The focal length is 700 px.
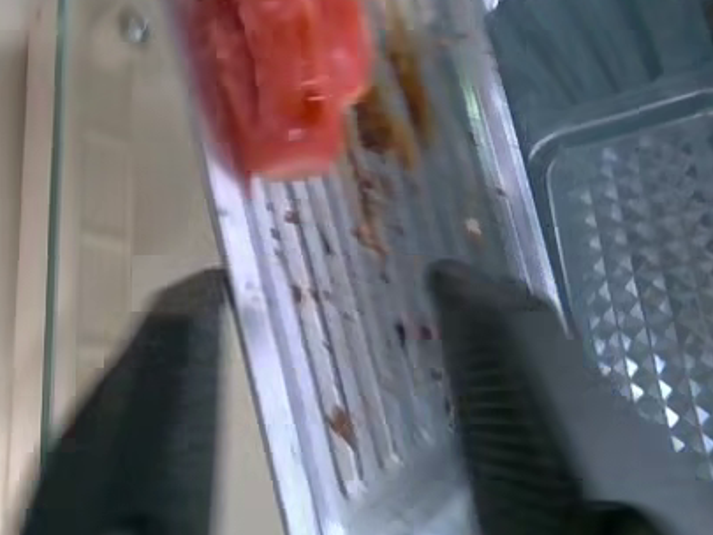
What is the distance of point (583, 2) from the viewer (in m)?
0.300

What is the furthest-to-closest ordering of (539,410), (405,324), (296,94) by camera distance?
(405,324) > (296,94) > (539,410)

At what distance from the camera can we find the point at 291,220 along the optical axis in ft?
0.378

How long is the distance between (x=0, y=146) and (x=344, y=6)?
4.84 inches

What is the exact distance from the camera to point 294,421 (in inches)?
4.16

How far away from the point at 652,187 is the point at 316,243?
27.6cm

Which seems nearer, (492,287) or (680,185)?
(492,287)

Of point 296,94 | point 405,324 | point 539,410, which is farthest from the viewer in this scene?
point 405,324

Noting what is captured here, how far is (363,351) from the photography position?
127 mm

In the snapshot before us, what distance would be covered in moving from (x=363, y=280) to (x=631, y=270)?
269mm

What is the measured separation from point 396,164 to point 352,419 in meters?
0.059

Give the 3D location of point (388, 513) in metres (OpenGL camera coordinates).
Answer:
(0.005, -0.041, -0.121)

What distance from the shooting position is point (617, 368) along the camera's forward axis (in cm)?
36.8

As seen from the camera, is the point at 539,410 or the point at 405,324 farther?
the point at 405,324

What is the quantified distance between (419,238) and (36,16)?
5.43 inches

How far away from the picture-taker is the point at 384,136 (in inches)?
5.91

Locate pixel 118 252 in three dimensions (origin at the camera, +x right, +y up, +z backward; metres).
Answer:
(-0.070, 0.004, -0.199)

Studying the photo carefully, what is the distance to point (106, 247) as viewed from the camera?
0.196m

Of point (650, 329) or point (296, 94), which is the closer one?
point (296, 94)

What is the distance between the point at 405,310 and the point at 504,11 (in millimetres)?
228

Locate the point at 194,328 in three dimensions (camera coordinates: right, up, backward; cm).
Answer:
(-2.1, -0.8, -8.8)

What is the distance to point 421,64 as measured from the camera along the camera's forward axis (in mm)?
170

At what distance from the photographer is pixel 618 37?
30.8 centimetres
